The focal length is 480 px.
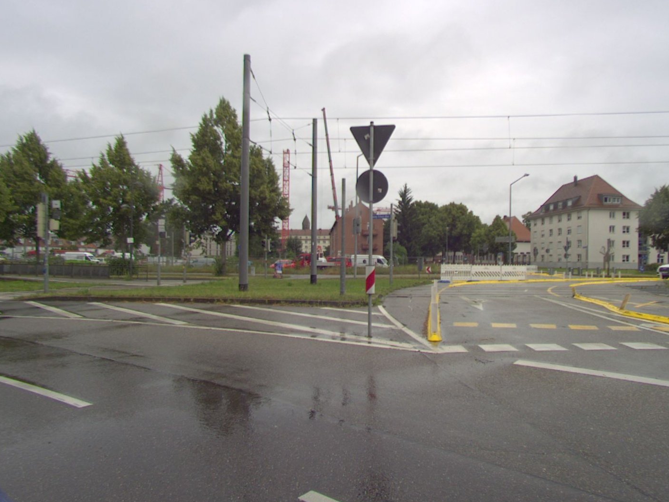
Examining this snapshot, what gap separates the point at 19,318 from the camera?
11835mm

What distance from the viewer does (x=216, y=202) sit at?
133ft

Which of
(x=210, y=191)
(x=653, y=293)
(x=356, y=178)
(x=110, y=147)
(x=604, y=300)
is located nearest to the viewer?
(x=356, y=178)

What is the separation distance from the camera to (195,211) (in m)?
41.9

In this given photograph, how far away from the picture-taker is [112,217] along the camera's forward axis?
144 feet

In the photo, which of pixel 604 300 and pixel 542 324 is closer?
pixel 542 324

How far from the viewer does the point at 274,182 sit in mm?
40548

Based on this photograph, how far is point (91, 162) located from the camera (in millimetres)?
42763

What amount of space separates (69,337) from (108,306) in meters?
5.12

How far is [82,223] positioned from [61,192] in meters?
4.32

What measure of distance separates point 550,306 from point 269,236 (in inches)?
1308

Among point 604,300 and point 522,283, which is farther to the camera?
point 522,283

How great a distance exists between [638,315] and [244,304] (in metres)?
10.0

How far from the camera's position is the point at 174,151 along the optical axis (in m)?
41.0

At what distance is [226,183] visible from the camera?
41.8 meters

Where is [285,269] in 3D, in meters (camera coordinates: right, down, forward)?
(-5.15, 2.00, 51.94)

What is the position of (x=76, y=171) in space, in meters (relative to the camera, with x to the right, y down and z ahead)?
(-22.47, -6.73, 43.32)

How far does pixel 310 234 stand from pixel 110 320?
604 inches

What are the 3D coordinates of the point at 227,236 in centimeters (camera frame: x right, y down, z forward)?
(-935, -124, 4251)

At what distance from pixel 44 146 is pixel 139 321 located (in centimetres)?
4574

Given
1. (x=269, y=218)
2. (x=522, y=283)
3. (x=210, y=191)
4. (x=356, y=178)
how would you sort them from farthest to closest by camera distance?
(x=269, y=218) → (x=210, y=191) → (x=522, y=283) → (x=356, y=178)

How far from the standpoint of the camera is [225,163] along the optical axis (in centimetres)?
3952

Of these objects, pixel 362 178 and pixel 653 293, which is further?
pixel 653 293
